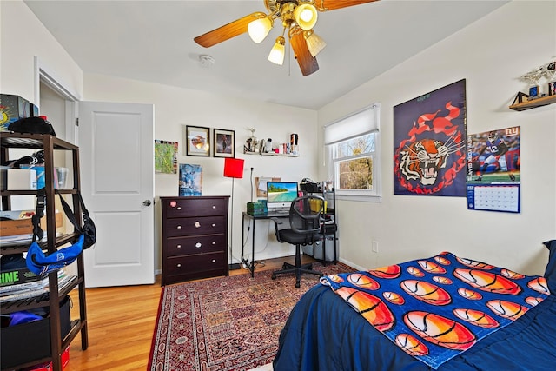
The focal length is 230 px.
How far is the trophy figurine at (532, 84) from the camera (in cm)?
144.7
